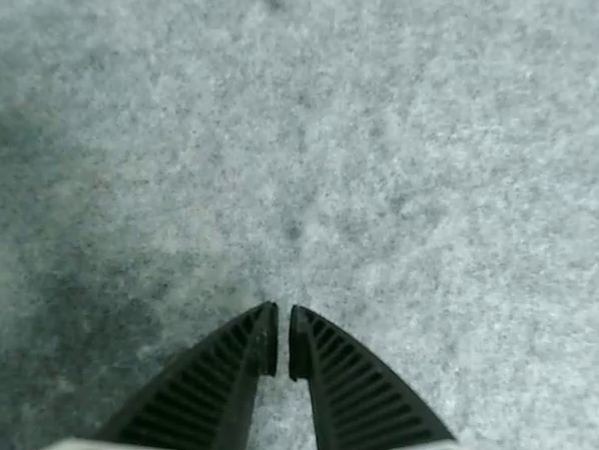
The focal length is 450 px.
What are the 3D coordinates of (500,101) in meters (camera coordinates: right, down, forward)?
(0.064, -0.039, 0.143)

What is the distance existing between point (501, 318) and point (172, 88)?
12.3 centimetres

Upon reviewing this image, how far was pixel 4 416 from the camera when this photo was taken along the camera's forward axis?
130 millimetres

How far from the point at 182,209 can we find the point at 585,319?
12.5 cm

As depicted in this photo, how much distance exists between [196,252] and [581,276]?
0.381ft

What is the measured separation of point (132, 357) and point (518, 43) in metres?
0.154

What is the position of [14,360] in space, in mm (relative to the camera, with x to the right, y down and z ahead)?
(-82, 39, 132)

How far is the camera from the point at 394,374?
0.093m

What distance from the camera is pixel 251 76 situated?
5.71 inches

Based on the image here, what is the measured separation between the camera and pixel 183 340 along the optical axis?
13.3cm

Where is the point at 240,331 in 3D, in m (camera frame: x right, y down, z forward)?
(-0.014, 0.026, 0.109)

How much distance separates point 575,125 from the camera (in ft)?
0.464

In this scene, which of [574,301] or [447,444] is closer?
[447,444]

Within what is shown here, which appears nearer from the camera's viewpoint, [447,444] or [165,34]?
[447,444]

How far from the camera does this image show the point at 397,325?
132 mm

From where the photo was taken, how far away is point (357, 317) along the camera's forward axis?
0.133m

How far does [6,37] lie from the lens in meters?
0.147

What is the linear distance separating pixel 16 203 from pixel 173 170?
0.156 ft

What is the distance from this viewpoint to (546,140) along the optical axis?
141 millimetres

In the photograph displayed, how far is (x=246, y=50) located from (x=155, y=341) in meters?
0.094

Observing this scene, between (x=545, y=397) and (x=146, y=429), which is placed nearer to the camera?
(x=146, y=429)
